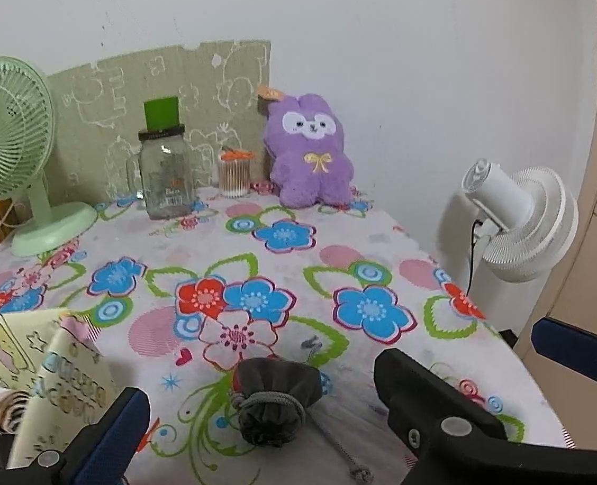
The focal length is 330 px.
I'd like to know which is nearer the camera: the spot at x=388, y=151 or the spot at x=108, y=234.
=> The spot at x=108, y=234.
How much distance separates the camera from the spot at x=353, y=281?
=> 14 inches.
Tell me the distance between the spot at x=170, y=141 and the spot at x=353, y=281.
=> 13 inches.
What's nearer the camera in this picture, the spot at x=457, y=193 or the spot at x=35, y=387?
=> The spot at x=35, y=387.
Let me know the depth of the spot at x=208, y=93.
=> 21 inches.
